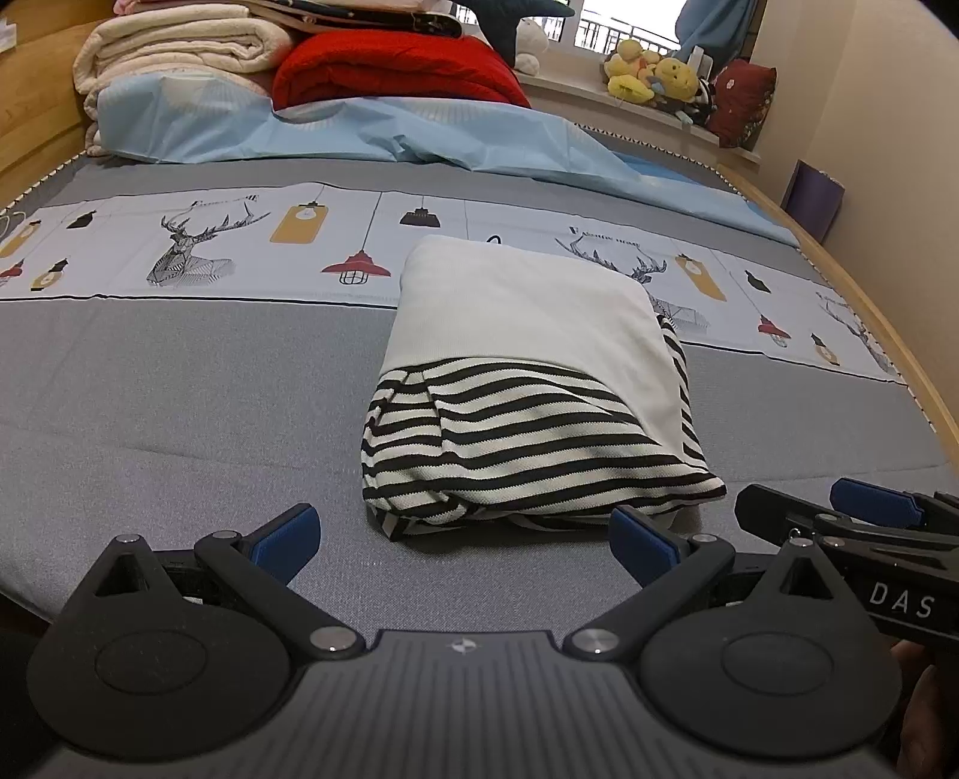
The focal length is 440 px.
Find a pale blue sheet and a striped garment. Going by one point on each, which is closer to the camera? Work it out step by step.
Pale blue sheet: pixel (157, 117), depth ~ 61.1 cm
Striped garment: pixel (467, 439), depth ~ 26.9 cm
Comparison: 26.9 < 61.1
Closer: striped garment
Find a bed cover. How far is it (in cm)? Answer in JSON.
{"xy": [174, 423], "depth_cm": 30.3}
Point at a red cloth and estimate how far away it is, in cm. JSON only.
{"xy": [341, 63], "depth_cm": 67.2}
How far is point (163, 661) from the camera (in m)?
0.04
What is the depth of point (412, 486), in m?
0.26
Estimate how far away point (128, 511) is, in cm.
24.5
